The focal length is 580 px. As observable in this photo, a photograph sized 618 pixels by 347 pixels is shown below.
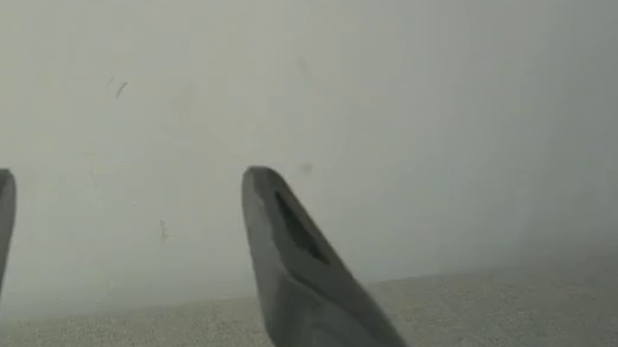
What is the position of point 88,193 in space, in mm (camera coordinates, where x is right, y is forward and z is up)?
(-175, 446, -19)

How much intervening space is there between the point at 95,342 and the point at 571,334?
0.840ft

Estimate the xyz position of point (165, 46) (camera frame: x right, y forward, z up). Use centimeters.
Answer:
(-10.3, 41.1, 9.3)

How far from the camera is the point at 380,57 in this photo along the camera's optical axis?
0.485 metres

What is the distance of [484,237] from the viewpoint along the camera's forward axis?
616 millimetres

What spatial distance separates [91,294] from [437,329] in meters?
0.291

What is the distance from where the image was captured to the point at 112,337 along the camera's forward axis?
33.6 cm

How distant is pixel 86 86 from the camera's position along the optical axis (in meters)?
0.402

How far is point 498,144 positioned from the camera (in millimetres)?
572

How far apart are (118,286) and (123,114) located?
0.166 metres

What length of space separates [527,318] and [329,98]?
0.207m

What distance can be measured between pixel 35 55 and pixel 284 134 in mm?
210

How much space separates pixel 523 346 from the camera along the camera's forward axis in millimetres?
345

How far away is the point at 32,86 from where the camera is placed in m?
0.386

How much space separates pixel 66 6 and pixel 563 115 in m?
0.444

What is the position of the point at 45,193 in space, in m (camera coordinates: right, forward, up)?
(-0.206, 0.432, -0.019)

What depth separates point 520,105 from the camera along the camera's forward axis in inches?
22.07

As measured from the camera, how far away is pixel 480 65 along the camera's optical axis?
20.68 inches
